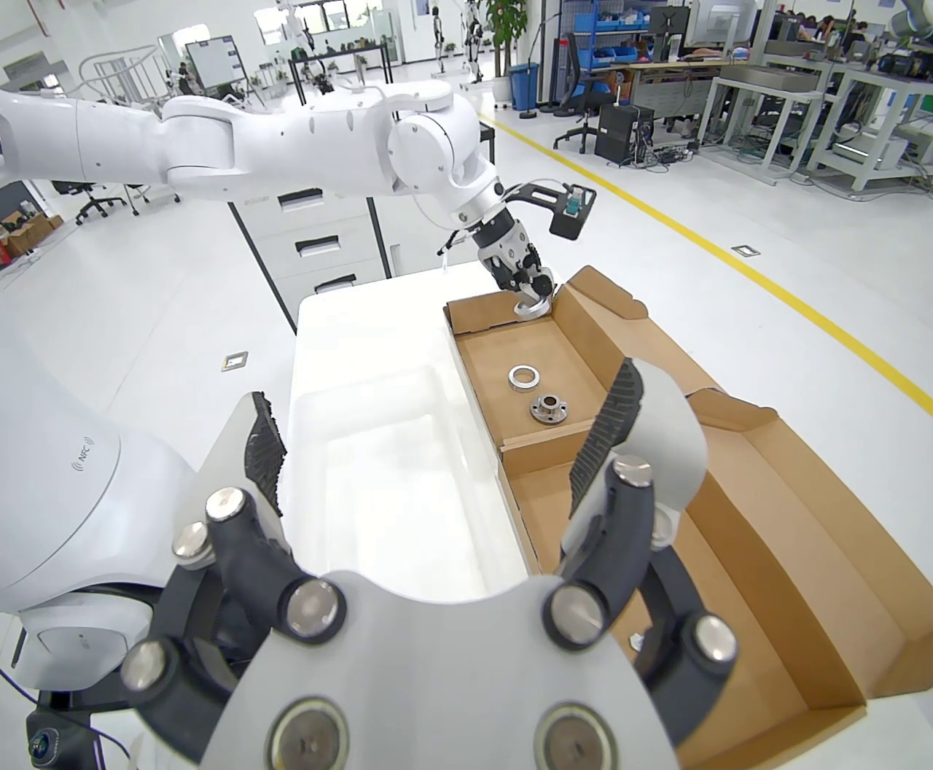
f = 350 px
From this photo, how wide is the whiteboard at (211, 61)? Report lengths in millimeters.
542 millimeters

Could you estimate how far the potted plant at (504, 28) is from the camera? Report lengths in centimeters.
444.4 centimeters

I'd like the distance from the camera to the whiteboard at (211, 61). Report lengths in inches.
161.0 inches

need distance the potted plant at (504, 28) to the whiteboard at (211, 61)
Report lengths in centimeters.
375.4 centimeters

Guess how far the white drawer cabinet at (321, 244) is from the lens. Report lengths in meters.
1.066 meters

